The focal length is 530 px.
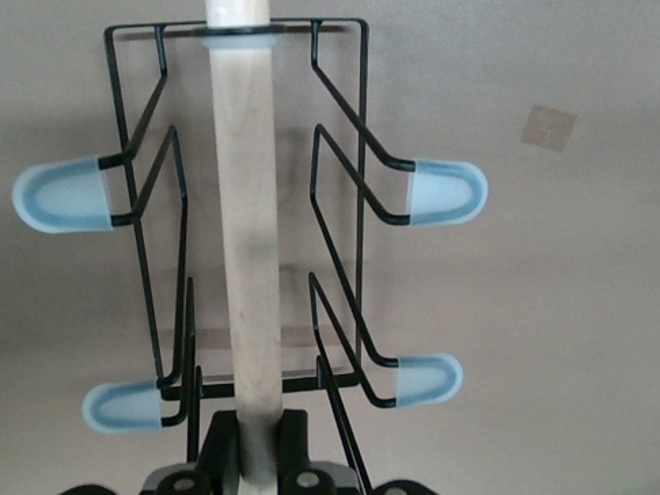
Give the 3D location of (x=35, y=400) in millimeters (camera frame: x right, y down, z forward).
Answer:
(-207, 108, 356)

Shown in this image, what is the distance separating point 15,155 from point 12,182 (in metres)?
0.017

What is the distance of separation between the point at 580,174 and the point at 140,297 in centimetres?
29.4

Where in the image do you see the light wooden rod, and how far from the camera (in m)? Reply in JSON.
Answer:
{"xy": [242, 223], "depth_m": 0.123}

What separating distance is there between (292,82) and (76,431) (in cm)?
29.0

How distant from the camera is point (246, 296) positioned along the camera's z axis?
0.426 ft

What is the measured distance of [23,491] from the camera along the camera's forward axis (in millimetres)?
384

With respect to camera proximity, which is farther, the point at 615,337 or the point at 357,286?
the point at 615,337

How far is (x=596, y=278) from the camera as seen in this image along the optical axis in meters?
0.375

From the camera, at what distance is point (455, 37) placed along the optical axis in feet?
0.989

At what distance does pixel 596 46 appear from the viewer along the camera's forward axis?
0.314 m

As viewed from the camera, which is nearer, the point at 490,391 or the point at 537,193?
the point at 537,193

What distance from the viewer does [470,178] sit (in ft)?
0.498

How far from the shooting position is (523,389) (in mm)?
404

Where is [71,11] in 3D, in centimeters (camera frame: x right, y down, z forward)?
(-13.8, -12.7, 27.0)

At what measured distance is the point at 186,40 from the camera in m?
0.283

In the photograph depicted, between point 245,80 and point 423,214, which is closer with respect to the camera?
point 245,80

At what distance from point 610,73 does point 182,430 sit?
368mm
